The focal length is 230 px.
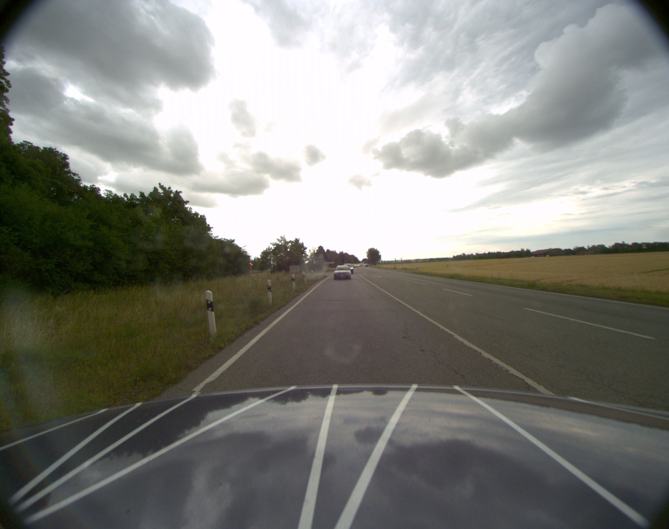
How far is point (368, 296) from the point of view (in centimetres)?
1183

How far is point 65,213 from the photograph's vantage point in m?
11.6

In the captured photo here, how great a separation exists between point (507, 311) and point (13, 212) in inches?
743

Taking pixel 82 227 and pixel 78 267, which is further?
pixel 82 227

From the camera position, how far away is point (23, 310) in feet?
26.9

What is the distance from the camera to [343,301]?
10361 mm

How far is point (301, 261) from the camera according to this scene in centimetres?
6787

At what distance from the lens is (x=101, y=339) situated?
5505 millimetres

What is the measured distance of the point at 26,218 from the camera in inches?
386

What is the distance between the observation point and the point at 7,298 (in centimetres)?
904

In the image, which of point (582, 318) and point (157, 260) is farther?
point (157, 260)

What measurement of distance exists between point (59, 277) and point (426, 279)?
79.2 feet

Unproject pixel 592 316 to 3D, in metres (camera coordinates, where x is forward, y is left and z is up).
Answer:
(6.69, -7.30, -1.40)

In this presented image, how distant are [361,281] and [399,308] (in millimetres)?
12203

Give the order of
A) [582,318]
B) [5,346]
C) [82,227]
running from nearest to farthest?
[5,346] → [582,318] → [82,227]

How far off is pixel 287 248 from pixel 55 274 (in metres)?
50.3

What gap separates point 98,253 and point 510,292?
21478 mm

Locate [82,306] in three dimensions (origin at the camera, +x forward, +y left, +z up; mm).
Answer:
(8694, 9386, -1459)

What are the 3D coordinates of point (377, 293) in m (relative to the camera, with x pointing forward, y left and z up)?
(12.73, -2.26, -1.44)

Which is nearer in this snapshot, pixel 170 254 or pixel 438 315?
pixel 438 315

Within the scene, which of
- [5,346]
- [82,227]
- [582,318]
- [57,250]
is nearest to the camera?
[5,346]

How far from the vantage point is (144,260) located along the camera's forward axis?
1570 centimetres

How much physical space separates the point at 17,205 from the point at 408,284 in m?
20.4
